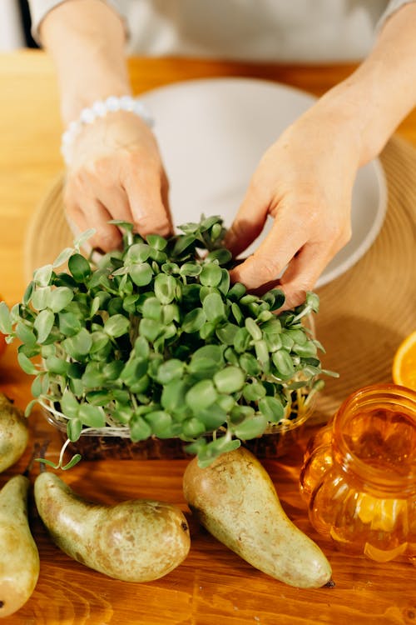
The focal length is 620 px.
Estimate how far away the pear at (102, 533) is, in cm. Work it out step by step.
Edges: (35, 506), (190, 548)
True size ≈ 14.6 cm
Size in the image = √((190 − 35)² + (548 − 506)²) = 161 px
Distance from the camera = focal length × true size / size in the image = 620 × 14.6 / 161 = 56.2 cm
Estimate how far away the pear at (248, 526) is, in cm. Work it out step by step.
Edges: (225, 453), (319, 588)
True size ≈ 15.4 cm
Size in the image = √((319 − 225)² + (588 − 453)²) = 165 px
Distance from the camera = focal length × true size / size in the image = 620 × 15.4 / 165 = 57.9 cm
